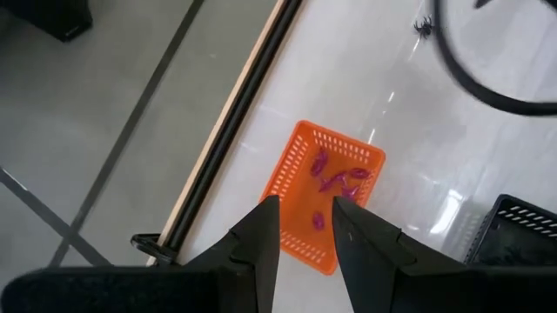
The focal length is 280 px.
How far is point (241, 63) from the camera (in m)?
1.474
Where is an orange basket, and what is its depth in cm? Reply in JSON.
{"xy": [308, 243], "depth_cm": 36.9}
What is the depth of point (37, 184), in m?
1.763
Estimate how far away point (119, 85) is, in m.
1.722
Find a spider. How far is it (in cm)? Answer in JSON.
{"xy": [424, 29], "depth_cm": 38.8}
